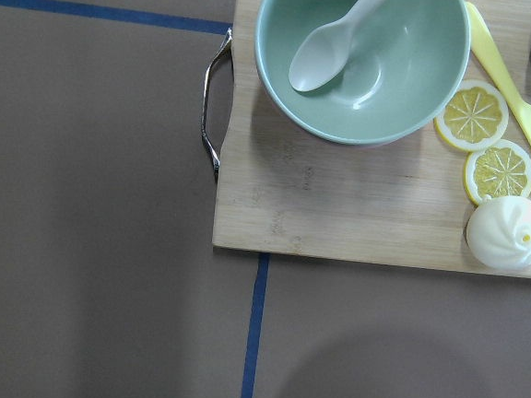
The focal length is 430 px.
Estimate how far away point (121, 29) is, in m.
0.34
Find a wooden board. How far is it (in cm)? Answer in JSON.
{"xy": [297, 193], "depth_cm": 34.3}
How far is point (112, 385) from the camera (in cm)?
34.8
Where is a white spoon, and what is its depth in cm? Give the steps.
Location: (322, 55)
Edges: (317, 28), (349, 50)
Span in pixels = √((349 - 317)² + (50 - 28)²) = 39 px
True span ≈ 2.7 cm
Depth = focal length · true span / span in pixels = 430 · 2.7 / 39 = 29.8 cm
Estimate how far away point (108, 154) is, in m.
0.35
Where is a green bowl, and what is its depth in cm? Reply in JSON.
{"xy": [404, 71], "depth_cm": 31.0}
